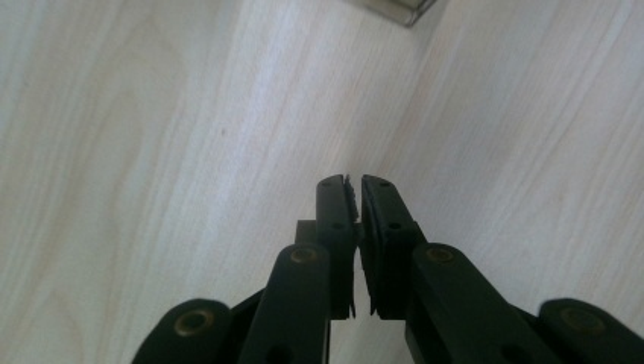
> Checking: how far is the spot at pixel (588, 237) from my camera right now?
1: 29.4 centimeters
2: 14.2 centimeters
3: 126.3 centimeters
4: 61.0 centimeters
2
> Range to the spot at pixel (479, 273)?
1: 6.6 centimeters
2: 3.2 centimeters
1
> Is the camera more than 5 centimeters away from the spot at pixel (371, 216)?
1: Yes
2: No
1
> Quick check: how far is the spot at pixel (371, 216) from the spot at pixel (108, 305)?
1: 13.1 centimeters
2: 28.8 centimeters
1
